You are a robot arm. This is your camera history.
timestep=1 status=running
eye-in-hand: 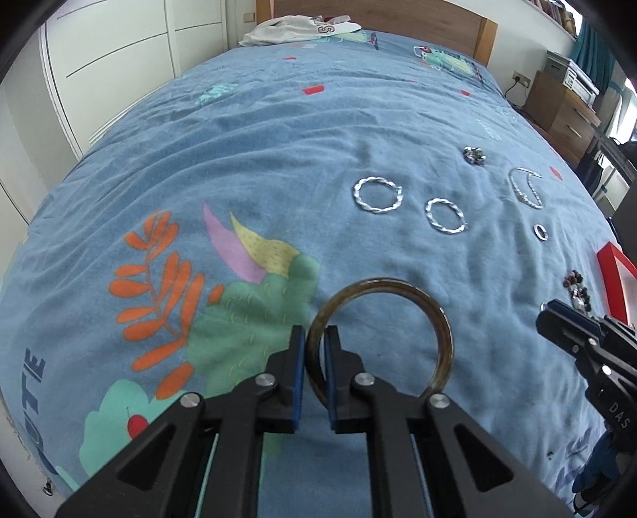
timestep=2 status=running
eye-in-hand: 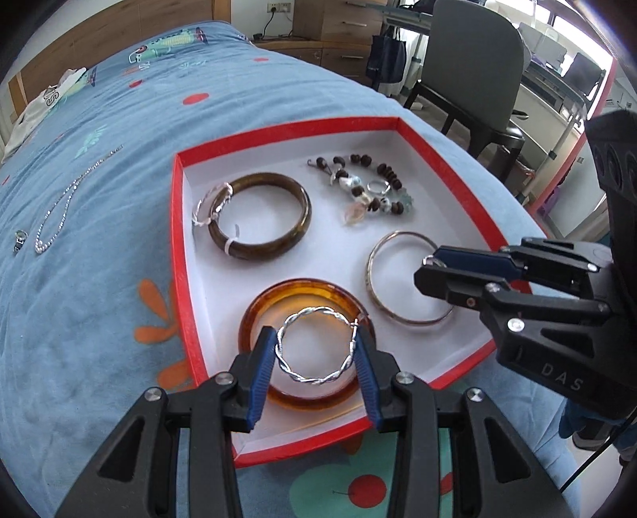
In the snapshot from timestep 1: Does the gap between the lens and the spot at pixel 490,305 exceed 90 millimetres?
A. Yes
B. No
A.
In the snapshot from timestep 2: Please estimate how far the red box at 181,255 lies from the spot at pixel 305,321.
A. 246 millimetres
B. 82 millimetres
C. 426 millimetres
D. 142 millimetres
B.
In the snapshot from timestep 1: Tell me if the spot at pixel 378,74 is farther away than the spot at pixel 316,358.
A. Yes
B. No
A.
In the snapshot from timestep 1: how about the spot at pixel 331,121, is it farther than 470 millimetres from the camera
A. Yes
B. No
B.
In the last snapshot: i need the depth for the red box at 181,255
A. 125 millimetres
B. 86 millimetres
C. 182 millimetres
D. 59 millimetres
A.
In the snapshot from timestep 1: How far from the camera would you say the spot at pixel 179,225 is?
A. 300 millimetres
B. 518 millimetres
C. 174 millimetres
C.
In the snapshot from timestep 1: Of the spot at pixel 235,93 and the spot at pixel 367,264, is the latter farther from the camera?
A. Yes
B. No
B.
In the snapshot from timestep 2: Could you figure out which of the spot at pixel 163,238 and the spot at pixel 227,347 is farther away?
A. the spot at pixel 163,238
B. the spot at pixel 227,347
A.
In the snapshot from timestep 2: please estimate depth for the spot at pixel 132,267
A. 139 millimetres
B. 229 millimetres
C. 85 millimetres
A.
